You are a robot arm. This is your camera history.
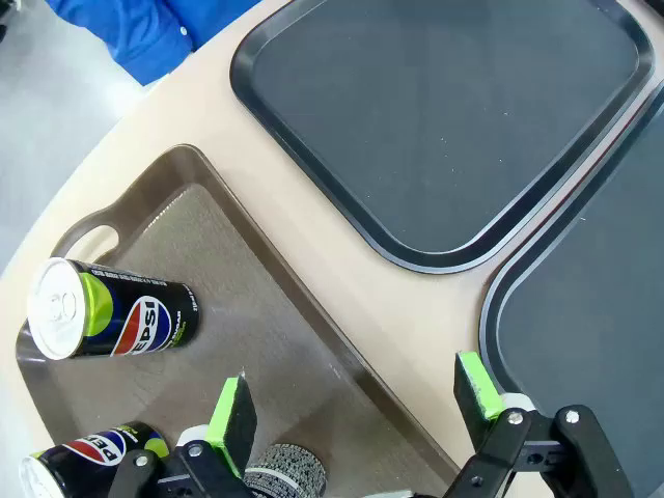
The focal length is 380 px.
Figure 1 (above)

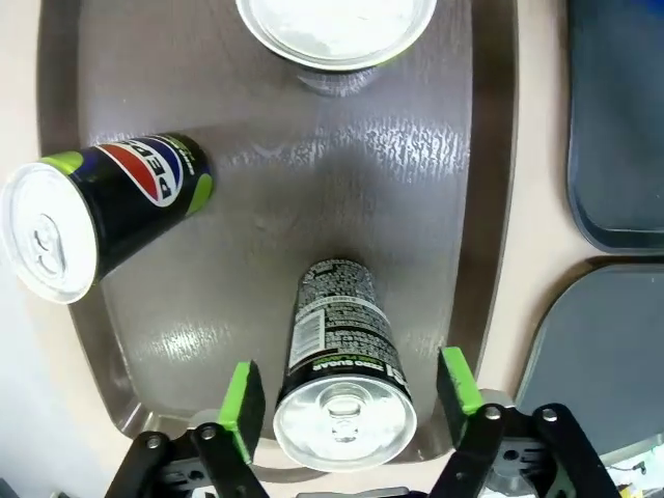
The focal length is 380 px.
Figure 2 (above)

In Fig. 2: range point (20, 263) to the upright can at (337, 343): 124 millimetres
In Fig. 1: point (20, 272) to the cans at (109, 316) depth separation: 149 millimetres
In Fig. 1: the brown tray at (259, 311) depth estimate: 254 millimetres
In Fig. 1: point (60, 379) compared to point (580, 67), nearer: point (580, 67)
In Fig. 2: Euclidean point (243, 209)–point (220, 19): 116 millimetres
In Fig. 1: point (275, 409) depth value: 243 millimetres
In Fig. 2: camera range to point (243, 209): 221 millimetres
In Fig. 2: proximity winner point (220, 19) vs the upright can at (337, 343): the upright can at (337, 343)
